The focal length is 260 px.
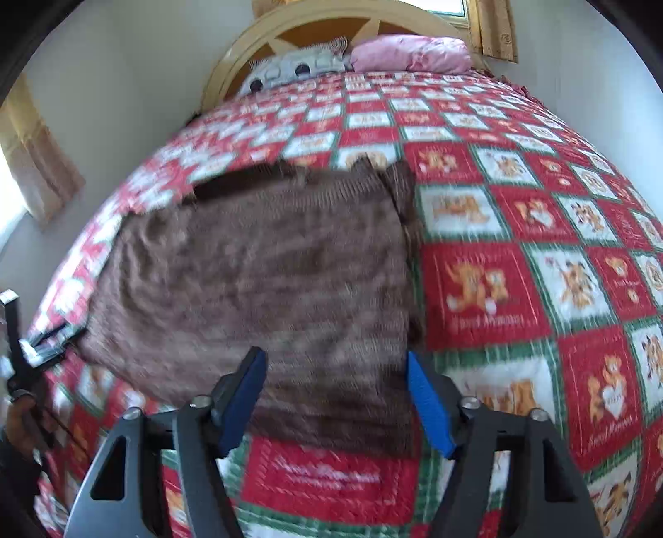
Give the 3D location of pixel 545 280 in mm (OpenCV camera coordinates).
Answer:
(166, -3, 149)

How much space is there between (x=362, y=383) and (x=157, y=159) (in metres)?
1.01

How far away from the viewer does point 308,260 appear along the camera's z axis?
192 millimetres

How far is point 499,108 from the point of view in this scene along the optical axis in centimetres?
40.5

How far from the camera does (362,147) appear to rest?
31.6 cm

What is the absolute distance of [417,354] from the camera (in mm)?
108

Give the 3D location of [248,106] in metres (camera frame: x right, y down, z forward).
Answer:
(-0.330, -0.687, 0.761)

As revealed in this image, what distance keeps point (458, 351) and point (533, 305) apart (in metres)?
0.07

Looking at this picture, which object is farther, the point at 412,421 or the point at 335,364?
the point at 335,364

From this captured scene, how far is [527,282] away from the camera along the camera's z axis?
152 mm

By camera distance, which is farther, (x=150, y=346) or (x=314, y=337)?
(x=150, y=346)

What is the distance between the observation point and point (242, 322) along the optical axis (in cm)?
17.4

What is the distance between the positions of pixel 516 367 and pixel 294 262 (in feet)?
0.57

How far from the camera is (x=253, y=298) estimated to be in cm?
18.3

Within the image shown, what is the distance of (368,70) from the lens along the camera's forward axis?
0.82 m

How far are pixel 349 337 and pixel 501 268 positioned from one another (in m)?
0.13

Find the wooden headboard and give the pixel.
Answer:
(331, 25)

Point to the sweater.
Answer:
(265, 272)

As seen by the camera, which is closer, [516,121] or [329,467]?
[329,467]
